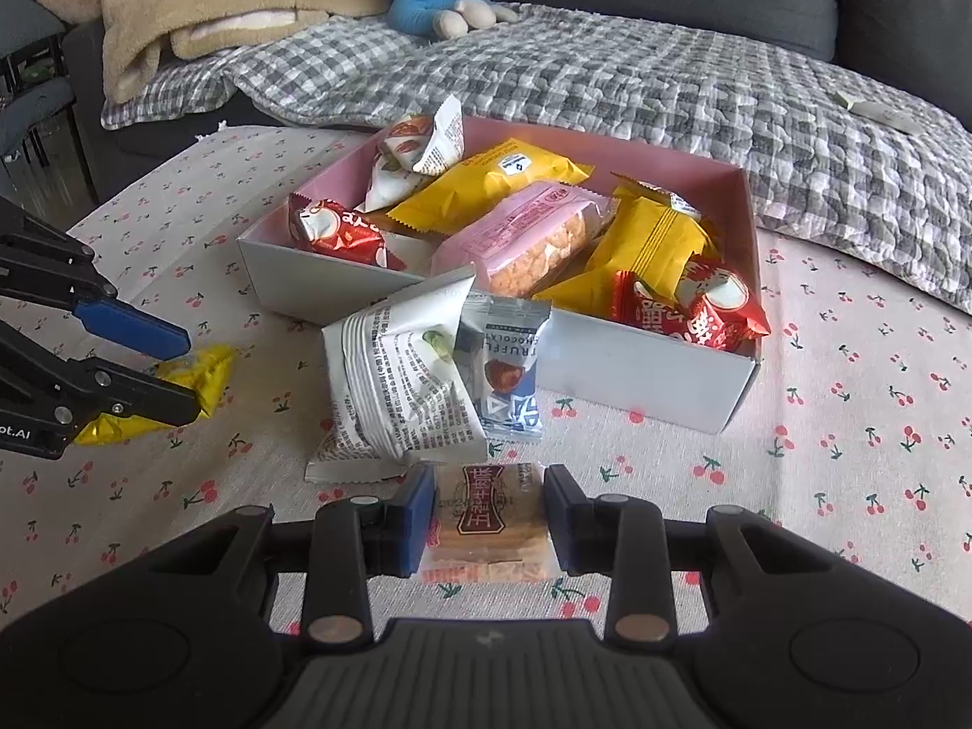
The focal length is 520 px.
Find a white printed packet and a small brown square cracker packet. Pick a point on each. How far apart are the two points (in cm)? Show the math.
White printed packet: at (404, 409), depth ≈ 18.4 cm
Small brown square cracker packet: at (490, 532), depth ≈ 13.4 cm
Offset in the image plane ≈ 4.1 cm
Depth offset = 18.4 - 13.4 = 5.0 cm
Total distance = √(offset in the image plane² + depth offset²) = √(4.1² + 5.0²) = 6.5 cm
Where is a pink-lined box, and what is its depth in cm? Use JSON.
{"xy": [649, 374], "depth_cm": 20.2}
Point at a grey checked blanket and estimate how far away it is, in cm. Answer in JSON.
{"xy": [878, 195], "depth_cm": 28.7}
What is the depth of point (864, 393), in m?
0.224
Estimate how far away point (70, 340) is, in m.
0.271
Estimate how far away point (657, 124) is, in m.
0.355
